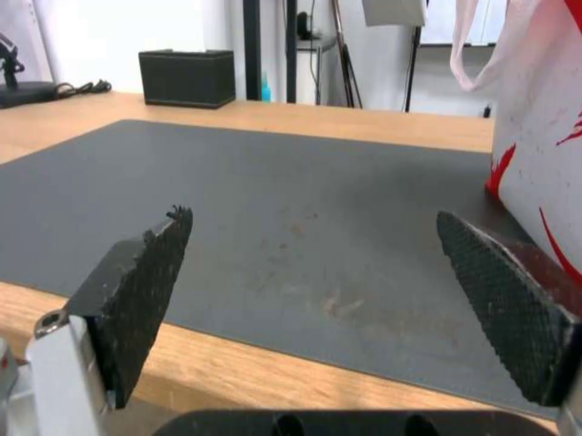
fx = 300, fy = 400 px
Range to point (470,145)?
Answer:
505 millimetres
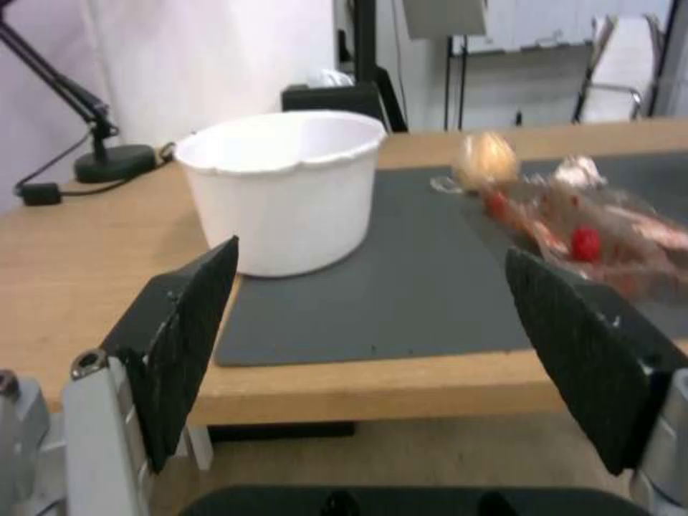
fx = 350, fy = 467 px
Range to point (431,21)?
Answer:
1798 millimetres
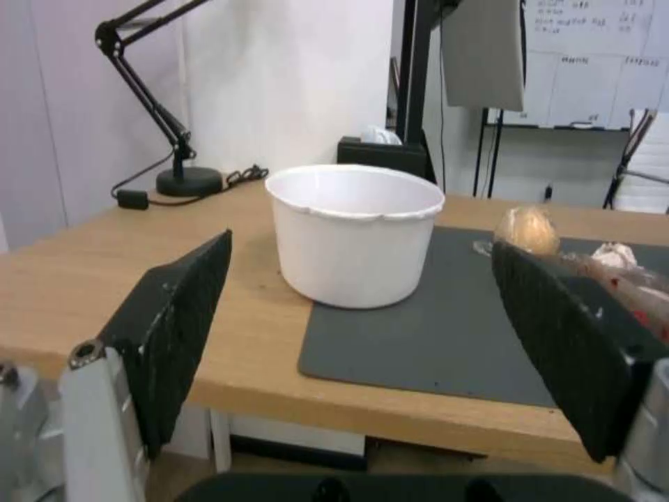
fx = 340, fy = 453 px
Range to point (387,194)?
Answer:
536 millimetres
